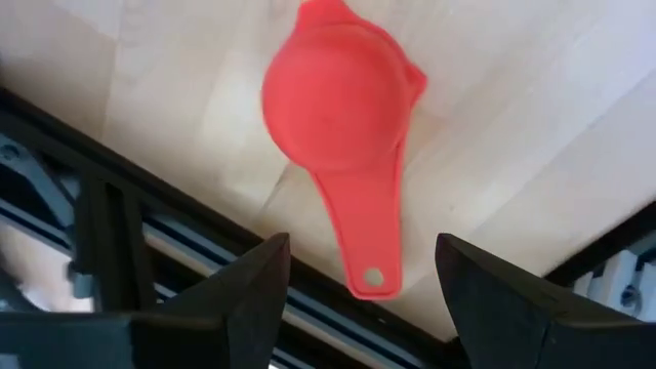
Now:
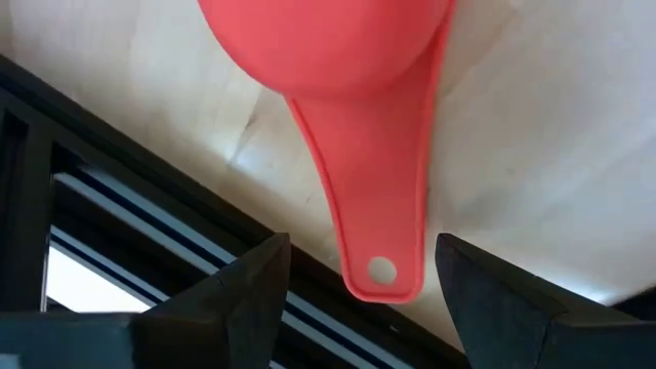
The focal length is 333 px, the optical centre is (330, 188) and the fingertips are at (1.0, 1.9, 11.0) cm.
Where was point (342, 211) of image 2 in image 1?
[345, 238]
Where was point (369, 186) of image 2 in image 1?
[362, 221]
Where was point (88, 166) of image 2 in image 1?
[161, 215]
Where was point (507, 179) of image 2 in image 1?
[450, 213]
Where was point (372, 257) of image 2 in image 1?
[367, 268]
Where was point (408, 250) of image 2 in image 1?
[391, 262]
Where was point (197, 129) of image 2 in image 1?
[238, 186]
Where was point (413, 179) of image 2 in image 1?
[392, 214]
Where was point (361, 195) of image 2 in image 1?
[358, 226]
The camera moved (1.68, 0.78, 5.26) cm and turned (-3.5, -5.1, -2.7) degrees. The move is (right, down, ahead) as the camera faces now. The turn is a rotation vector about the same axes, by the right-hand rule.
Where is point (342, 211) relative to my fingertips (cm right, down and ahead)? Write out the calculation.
Same point in image 1: (345, 238)
Lens distortion: small
Corrected for the turn = (345, 238) rotated by (3.5, 5.1, 2.7) degrees = (373, 219)
Shift in x = 373 - 342 = 31 px
Pixels from centre = 373 - 330 = 43 px
Depth = (focal length * move right - pixels from centre * move ahead) / shift = (333 * 1.68 - 43 * 5.26) / 31 = (559.44 - 226.18) / 31 = 333.26 / 31 = 10.8 cm
Right of the camera = (x - centre x) * depth / focal length = (342 - 330) * 10.8 / 333 = 0.4 cm
Down from the camera = (y - centre y) * depth / focal length = (211 - 188) * 10.8 / 333 = 0.7 cm
Offset = (right, down, depth) - fingertips = (0.4, 0.7, 10.8) - (1.0, 1.9, 11.0) = (-0.6, -1.2, -0.2) cm
Between the fingers? maybe
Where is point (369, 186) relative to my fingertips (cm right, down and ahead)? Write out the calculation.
Same point in image 1: (362, 221)
Lens distortion: small
Corrected for the turn = (362, 221) rotated by (3.5, 5.1, 2.7) degrees = (391, 203)
Shift in x = 391 - 369 = 22 px
Pixels from centre = 391 - 330 = 61 px
Depth = (focal length * move right - pixels from centre * move ahead) / shift = (333 * 1.68 - 61 * 5.26) / 22 = (559.44 - 320.86) / 22 = 238.58 / 22 = 10.8 cm
Right of the camera = (x - centre x) * depth / focal length = (369 - 330) * 10.8 / 333 = 1.3 cm
Down from the camera = (y - centre y) * depth / focal length = (186 - 188) * 10.8 / 333 = -0.1 cm
Offset = (right, down, depth) - fingertips = (1.3, -0.1, 10.8) - (1.0, 1.9, 11.0) = (0.3, -2.0, -0.2) cm
Between the fingers? no
